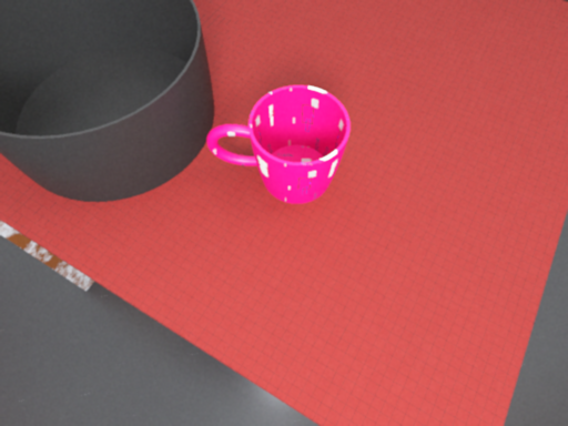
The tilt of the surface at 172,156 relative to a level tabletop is 87°.
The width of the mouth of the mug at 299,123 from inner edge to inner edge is 8.0 centimetres.
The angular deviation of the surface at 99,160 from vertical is 1°.
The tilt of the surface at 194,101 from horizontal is 89°.
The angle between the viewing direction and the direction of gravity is 27°.
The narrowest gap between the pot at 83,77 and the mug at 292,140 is 2.1 centimetres.
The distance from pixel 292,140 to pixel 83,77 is 25.7 centimetres.
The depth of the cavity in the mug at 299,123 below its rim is 7.4 centimetres.
